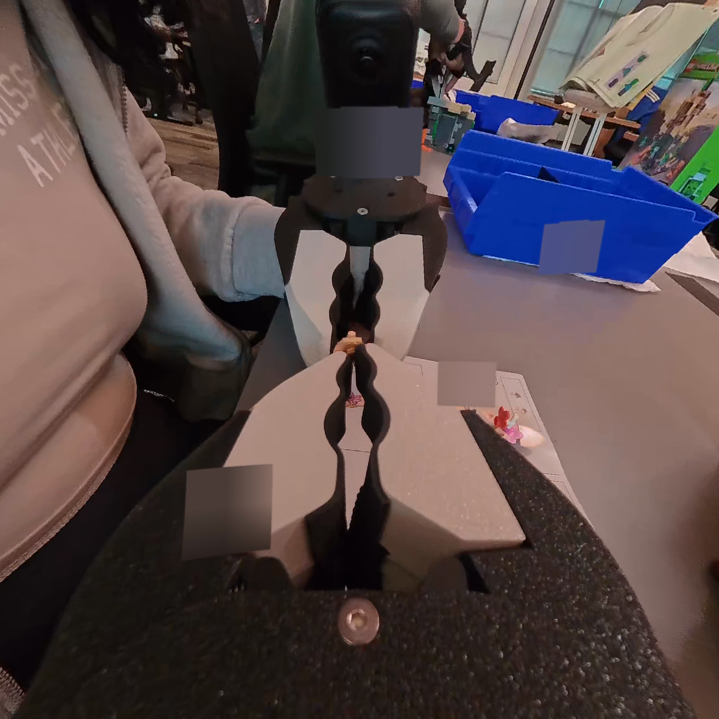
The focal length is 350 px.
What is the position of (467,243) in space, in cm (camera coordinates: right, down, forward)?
(14.8, -15.6, 48.1)

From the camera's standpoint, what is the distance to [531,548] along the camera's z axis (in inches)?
2.38

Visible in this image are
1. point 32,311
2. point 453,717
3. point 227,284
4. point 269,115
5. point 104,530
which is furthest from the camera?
point 269,115

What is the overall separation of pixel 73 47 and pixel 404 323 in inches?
9.16

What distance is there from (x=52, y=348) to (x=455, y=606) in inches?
7.67

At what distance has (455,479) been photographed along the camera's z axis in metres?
0.074

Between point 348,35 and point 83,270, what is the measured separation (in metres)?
0.168

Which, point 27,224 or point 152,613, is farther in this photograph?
point 27,224

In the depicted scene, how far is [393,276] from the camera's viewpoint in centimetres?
17.4

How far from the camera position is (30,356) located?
14.9 cm

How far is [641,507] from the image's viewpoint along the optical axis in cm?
21.8

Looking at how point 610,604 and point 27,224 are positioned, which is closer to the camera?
point 610,604

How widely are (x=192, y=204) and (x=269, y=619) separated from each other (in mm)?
334

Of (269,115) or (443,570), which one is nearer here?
(443,570)

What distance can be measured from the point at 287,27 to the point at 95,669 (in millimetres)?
974

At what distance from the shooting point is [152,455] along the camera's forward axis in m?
0.253

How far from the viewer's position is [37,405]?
6.06 inches

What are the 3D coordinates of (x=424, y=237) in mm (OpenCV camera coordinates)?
(36, -65, 192)

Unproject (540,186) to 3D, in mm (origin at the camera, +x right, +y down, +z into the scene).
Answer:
(207, -195, 407)

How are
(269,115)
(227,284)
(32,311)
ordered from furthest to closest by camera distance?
(269,115) → (227,284) → (32,311)

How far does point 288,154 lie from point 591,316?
725 mm

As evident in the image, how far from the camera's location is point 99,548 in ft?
0.655

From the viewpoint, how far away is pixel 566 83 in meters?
0.972
